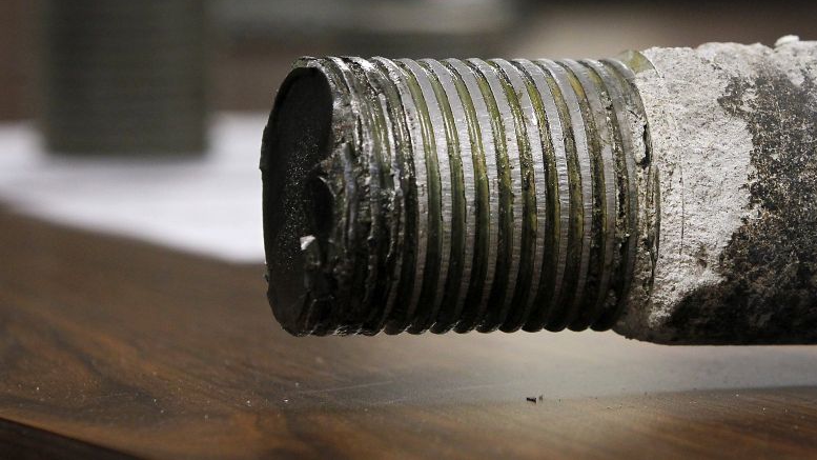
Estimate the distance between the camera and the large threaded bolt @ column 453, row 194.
764mm.
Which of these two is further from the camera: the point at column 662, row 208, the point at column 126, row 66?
The point at column 126, row 66.
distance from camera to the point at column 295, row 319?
772mm.
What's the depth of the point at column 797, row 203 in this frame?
776mm.
